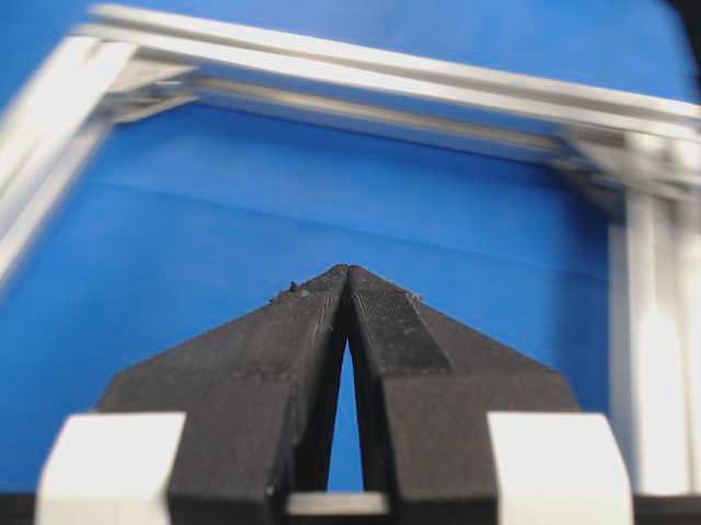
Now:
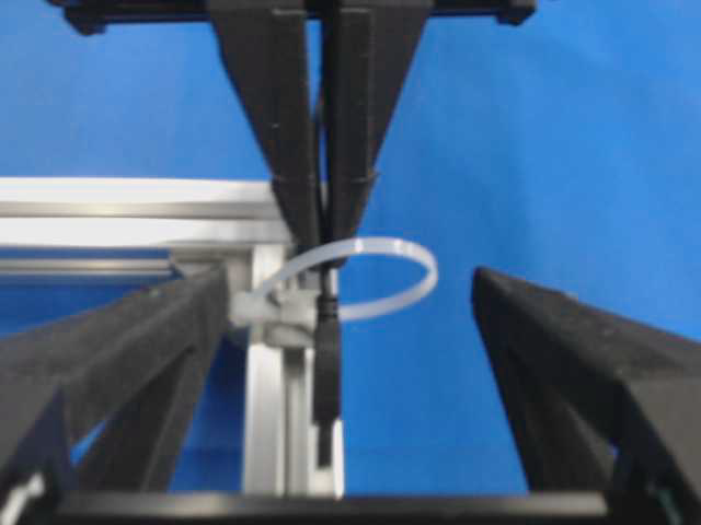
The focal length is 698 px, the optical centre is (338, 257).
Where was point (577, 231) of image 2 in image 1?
out of view
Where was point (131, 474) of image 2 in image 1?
on the gripper
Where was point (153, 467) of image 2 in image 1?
on the gripper
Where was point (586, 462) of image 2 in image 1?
on the gripper
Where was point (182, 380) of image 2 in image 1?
on the gripper
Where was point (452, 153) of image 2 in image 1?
out of view
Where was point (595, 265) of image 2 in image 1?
out of view
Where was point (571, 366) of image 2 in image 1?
on the gripper
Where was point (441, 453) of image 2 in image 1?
out of view
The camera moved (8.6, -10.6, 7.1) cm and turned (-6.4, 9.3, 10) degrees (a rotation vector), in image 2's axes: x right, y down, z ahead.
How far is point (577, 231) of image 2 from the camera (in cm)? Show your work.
Match in image 1: out of view, so can't triangulate
Estimated depth ≈ 29.9 cm
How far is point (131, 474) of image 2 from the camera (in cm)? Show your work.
Match in image 1: it moves with the camera, so can't triangulate
Estimated depth ≈ 11.5 cm
